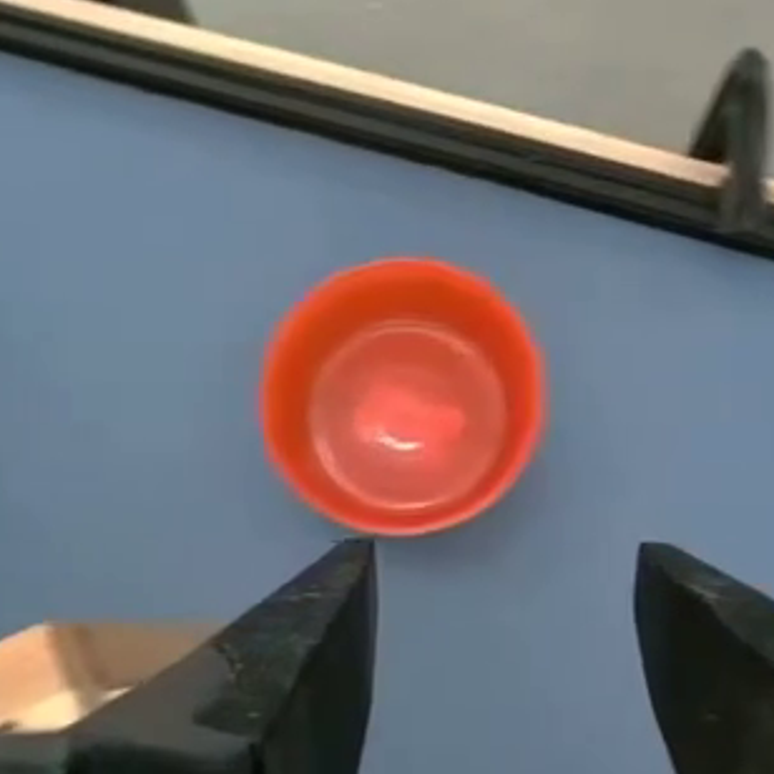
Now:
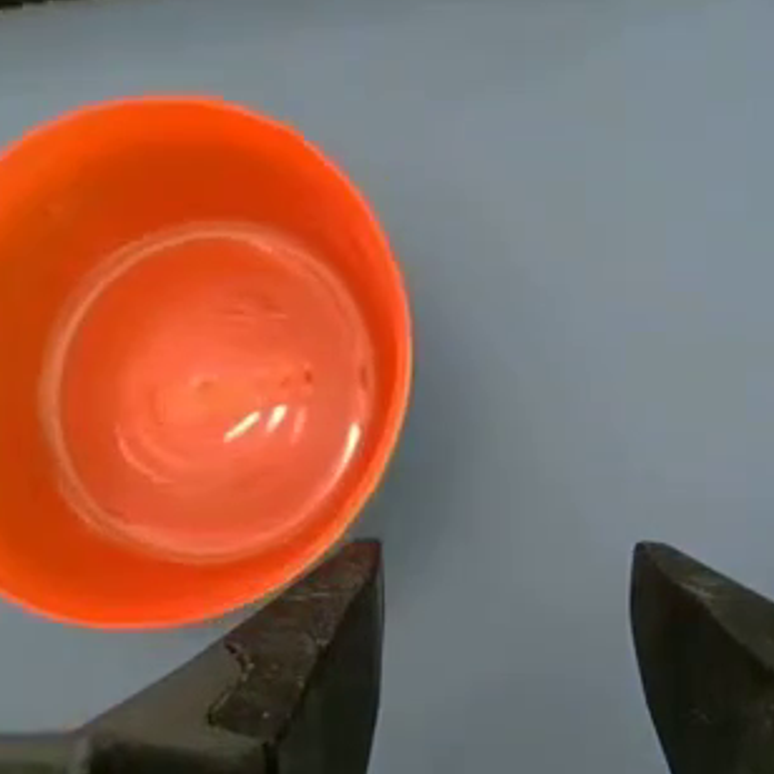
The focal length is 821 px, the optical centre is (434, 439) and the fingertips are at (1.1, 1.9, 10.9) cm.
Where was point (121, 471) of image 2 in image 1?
[344, 442]
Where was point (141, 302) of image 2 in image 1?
[383, 356]
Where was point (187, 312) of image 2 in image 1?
[405, 370]
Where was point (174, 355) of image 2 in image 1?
[392, 391]
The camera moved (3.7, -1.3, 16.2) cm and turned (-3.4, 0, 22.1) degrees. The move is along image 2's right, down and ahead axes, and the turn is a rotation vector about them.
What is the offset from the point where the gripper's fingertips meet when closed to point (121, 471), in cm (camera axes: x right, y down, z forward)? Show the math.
In image 1: (344, 442)
Lens distortion: small
Without the rotation = (344, 442) rotated by (3.4, 0, -22.1) degrees = (342, 428)
Parallax in x = 342 - 121 = 221 px
Pixels from centre = 342 - 434 = -92 px
Depth = (focal length · move right - pixels from centre · move ahead) / parallax = (821 · 3.7 - (-92) · 16.2) / 221 = (3037.7 - (-1490.4)) / 221 = 4528.1 / 221 = 20.5 cm
Right of the camera = (x - centre x) · depth / focal length = (121 - 434) · 20.5 / 821 = -7.8 cm
Down from the camera = (y - centre y) · depth / focal length = (471 - 439) · 20.5 / 821 = 0.8 cm
Offset = (right, down, depth) - fingertips = (-7.8, 0.8, 20.5) - (1.1, 1.9, 10.9) = (-8.9, -1.1, 9.6) cm
Is that point where the fingertips would close? no
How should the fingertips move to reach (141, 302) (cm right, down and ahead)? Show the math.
In image 1: (383, 356)
Lens distortion: small
Without the rotation = (383, 356) rotated by (3.4, 0, -22.1) degrees = (346, 333)
Parallax in x = 346 - 141 = 205 px
Pixels from centre = 346 - 434 = -88 px
Depth = (focal length · move right - pixels from centre · move ahead) / parallax = (821 · 3.7 - (-88) · 16.2) / 205 = (3037.7 - (-1425.6)) / 205 = 4463.3 / 205 = 21.8 cm
Right of the camera = (x - centre x) · depth / focal length = (141 - 434) · 21.8 / 821 = -7.8 cm
Down from the camera = (y - centre y) · depth / focal length = (302 - 439) · 21.8 / 821 = -3.6 cm
Offset = (right, down, depth) - fingertips = (-7.8, -3.6, 21.8) - (1.1, 1.9, 10.9) = (-8.9, -5.5, 10.9) cm
Is that point where the fingertips would close? no
